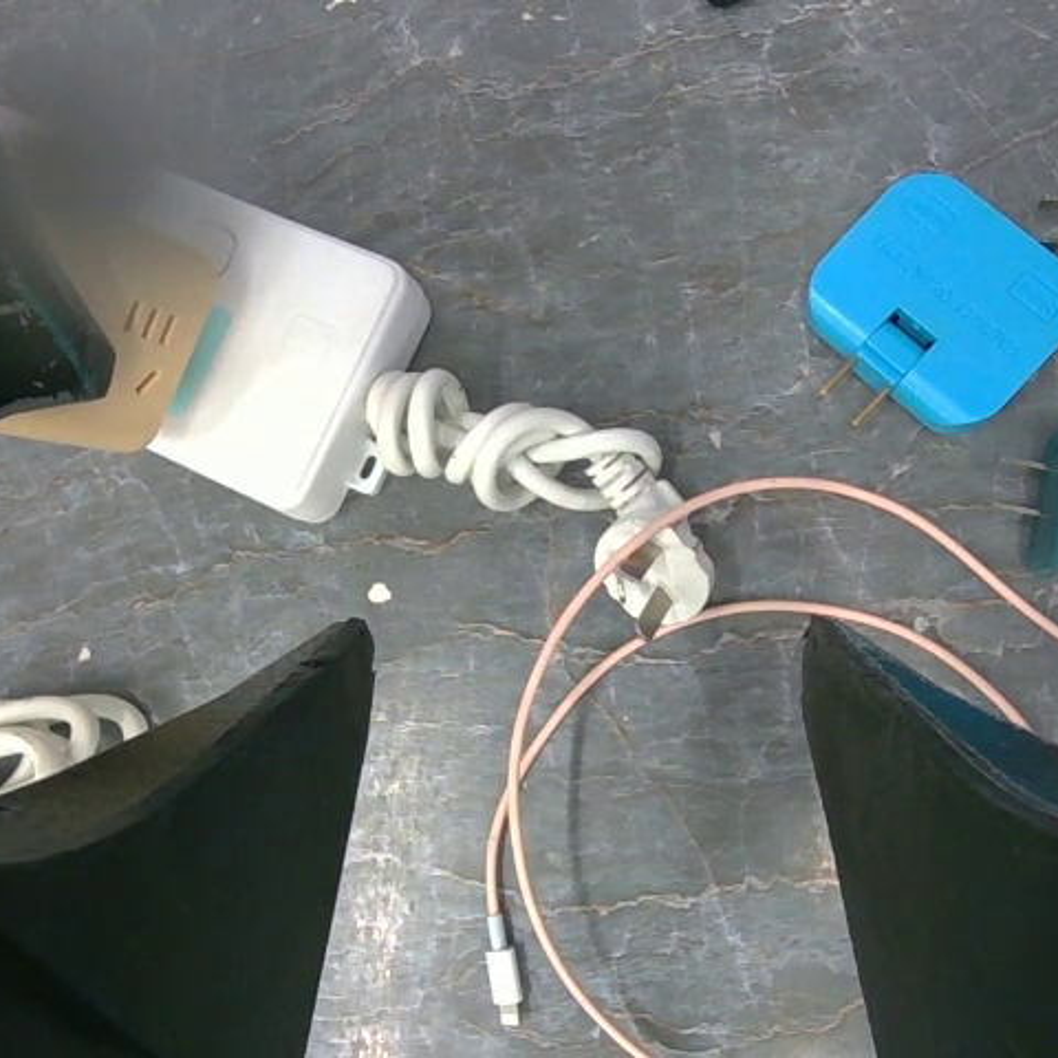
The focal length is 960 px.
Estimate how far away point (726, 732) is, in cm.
26.9
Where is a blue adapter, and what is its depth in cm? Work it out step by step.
Position in the image: (946, 298)
Opposite edges: (853, 227), (1028, 377)
Apparent size = sqrt((1028 - 853)^2 + (377 - 227)^2) = 230 px
Actual size: about 6.4 cm
Depth = focal length * actual size / apparent size = 960 * 6.4 / 230 = 26.7 cm
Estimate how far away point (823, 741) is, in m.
0.14
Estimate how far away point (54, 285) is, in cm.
18.9
